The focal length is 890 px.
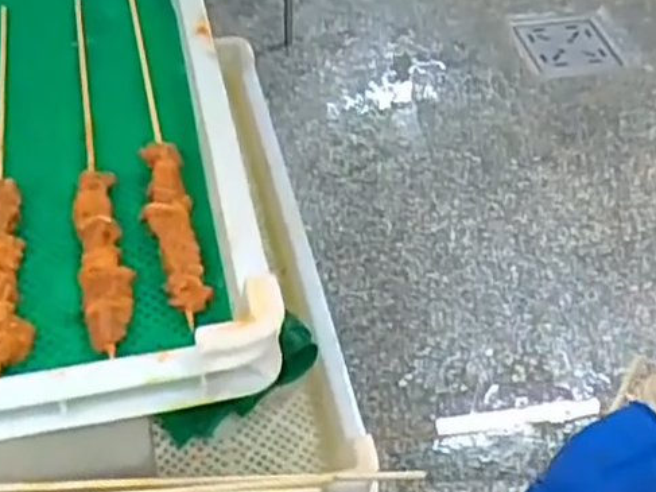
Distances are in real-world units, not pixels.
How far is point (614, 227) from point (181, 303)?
1.466 m

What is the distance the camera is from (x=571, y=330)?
5.641ft

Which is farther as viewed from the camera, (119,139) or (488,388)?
(488,388)

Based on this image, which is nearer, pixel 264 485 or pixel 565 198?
pixel 264 485

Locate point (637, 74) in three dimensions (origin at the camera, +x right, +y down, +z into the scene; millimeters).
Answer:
(800, -442, 2309)

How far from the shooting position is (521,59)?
2.308 metres

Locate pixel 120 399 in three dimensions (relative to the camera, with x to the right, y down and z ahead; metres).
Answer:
(-0.138, 0.102, 0.593)

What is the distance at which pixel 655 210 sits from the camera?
1961 mm

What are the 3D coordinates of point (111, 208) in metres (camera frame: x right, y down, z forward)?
(-0.174, -0.030, 0.712)

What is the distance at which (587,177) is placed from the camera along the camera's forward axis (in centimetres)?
203.6

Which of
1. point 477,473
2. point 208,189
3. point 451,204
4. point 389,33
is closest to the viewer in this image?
point 208,189

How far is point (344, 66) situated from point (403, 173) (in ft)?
1.227

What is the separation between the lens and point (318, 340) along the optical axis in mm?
1023

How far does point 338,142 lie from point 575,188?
543 mm

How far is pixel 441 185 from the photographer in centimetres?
195.2

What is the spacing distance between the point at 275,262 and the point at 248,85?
0.290m

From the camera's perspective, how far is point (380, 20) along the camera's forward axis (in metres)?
2.312

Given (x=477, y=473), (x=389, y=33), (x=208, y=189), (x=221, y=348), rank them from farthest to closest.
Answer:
(x=389, y=33), (x=477, y=473), (x=208, y=189), (x=221, y=348)

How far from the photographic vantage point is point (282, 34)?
7.050ft

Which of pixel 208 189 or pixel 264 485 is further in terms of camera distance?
pixel 208 189

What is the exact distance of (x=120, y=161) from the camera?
754 millimetres

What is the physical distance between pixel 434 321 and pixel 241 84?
27.41 inches

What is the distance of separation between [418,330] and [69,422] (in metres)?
1.157
